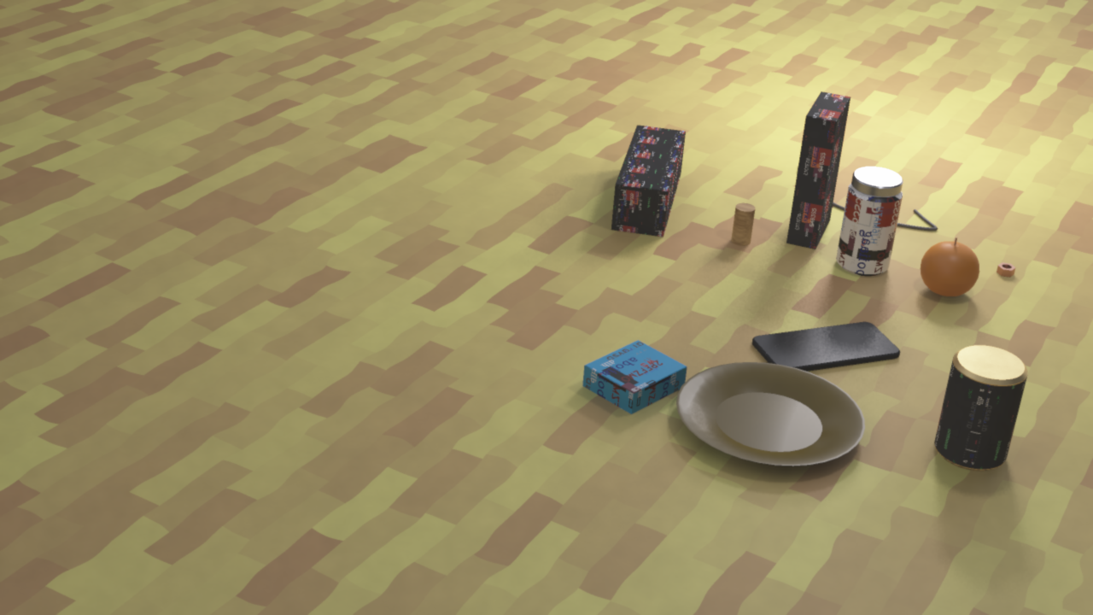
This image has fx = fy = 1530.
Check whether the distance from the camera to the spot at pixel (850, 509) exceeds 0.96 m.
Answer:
Yes
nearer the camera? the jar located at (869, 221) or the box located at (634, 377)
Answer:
The box
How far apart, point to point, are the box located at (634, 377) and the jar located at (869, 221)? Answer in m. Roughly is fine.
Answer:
About 0.4 m
